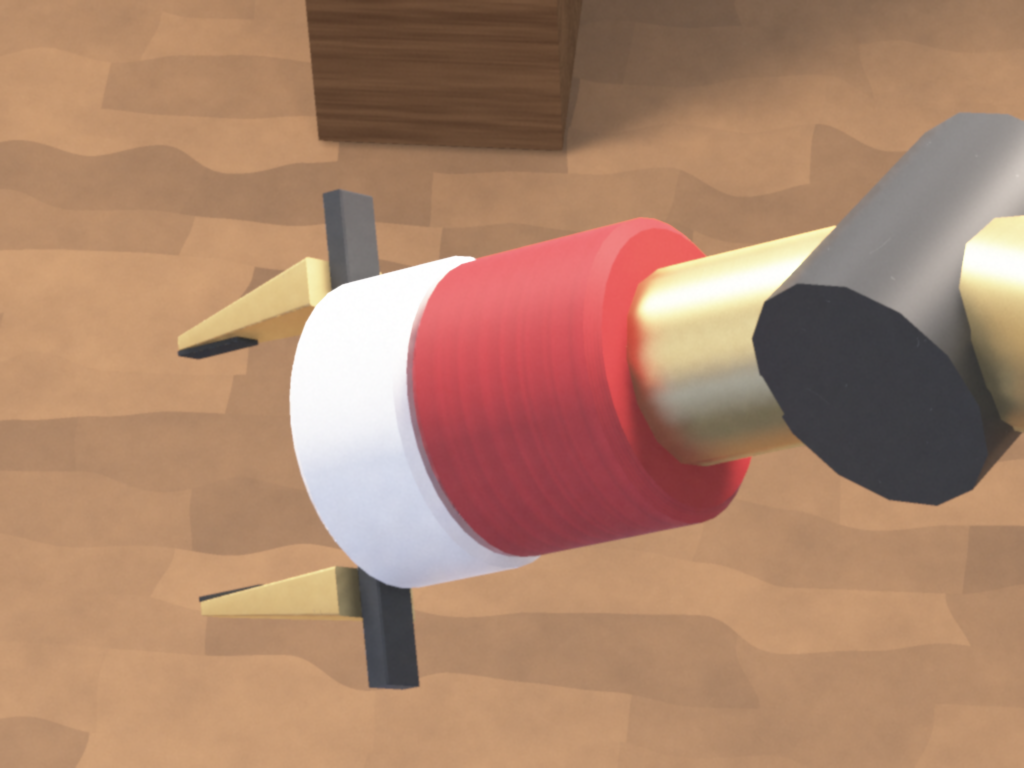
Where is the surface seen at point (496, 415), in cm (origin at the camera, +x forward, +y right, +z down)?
(91.7, -0.4, 0.7)

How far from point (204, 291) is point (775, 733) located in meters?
0.51

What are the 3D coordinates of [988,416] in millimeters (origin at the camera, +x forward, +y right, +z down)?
(858, 101, 7)

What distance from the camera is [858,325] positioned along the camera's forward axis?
86.2cm

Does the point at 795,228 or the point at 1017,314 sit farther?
the point at 795,228

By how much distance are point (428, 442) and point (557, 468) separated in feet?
0.11

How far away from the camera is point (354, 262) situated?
98.3 cm

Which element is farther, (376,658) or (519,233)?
(519,233)

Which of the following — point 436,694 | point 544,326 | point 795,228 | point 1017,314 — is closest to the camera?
point 1017,314

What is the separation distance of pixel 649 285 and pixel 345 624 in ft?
4.92

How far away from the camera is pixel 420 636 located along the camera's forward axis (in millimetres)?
2395

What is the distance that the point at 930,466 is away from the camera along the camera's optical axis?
0.88m

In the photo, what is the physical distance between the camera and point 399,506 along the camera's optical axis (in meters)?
0.94

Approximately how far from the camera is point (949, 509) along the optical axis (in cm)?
245.0

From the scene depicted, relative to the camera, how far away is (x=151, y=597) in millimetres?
2424

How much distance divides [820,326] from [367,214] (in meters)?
0.16

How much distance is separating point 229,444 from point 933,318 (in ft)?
5.50

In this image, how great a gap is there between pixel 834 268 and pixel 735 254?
0.05 m

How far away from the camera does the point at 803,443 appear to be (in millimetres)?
900

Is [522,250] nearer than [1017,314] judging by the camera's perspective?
No

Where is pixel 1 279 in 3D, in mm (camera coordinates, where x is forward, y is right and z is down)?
(2617, -330, -67)

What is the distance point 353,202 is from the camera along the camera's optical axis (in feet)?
3.24

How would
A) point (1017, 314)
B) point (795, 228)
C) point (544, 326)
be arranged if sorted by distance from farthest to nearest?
1. point (795, 228)
2. point (544, 326)
3. point (1017, 314)
